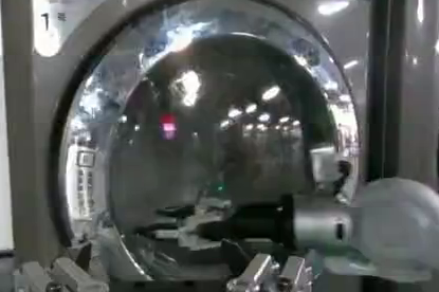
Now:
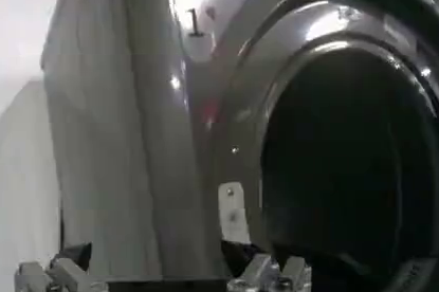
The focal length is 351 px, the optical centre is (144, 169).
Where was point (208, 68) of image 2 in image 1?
[54, 61]
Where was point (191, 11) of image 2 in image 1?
[45, 15]
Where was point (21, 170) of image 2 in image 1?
[0, 119]
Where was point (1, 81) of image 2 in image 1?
out of view
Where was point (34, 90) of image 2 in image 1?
hidden
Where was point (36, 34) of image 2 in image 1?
out of view
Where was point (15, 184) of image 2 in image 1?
out of view
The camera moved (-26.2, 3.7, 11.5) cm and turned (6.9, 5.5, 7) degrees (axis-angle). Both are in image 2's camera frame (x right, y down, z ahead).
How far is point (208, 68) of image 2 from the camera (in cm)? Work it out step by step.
In image 1: (54, 61)
Lens distortion: small
Corrected for the turn = (54, 61) rotated by (-6.9, -5.5, -7) degrees = (10, 117)
Disparity in x = 10 − 208 = -198 px
Pixels from centre = 10 − 144 = -134 px
Depth = (focal length × move right − pixels from centre × move ahead) ÷ disparity = (351 × (-26.2) − (-134) × 11.5) ÷ (-198) = (-9196.2 − (-1541)) ÷ (-198) = -7655.2 ÷ (-198) = 38.7 cm
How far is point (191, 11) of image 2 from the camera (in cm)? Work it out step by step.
In image 1: (45, 15)
Lens distortion: small
Corrected for the turn = (45, 15) rotated by (-6.9, -5.5, -7) degrees = (-3, 74)
Disparity in x = -3 − 191 = -194 px
Pixels from centre = -3 − 144 = -147 px
Depth = (focal length × move right − pixels from centre × move ahead) ÷ disparity = (351 × (-26.2) − (-147) × 11.5) ÷ (-194) = (-9196.2 − (-1690.5)) ÷ (-194) = -7505.7 ÷ (-194) = 38.7 cm
